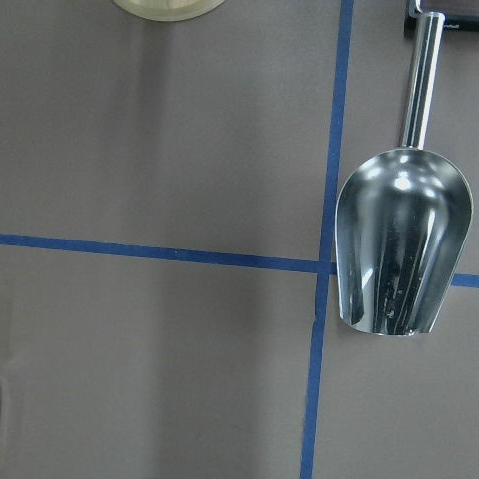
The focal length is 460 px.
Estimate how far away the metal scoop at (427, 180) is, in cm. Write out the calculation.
Real span ≈ 7.7 cm
Opposite edges: (366, 161), (470, 194)
Span in pixels = √((470 - 366)² + (194 - 161)²) = 109 px
Distance from the camera = focal length × real span / span in pixels = 460 × 7.7 / 109 = 32.5 cm
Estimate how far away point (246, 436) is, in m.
0.384
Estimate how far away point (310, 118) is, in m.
0.386
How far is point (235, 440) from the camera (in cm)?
38.5
